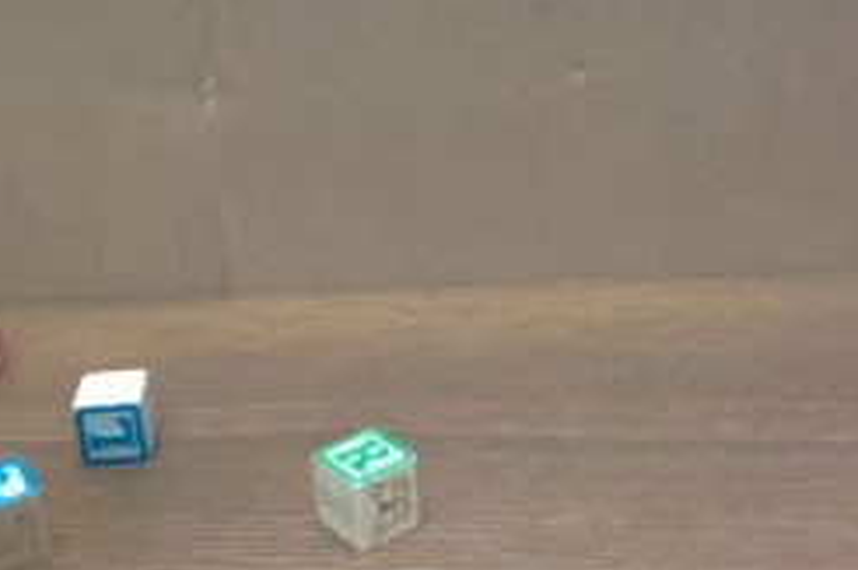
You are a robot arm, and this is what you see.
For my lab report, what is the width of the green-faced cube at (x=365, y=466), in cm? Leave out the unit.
3.7
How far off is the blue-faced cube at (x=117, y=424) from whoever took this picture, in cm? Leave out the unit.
49.0
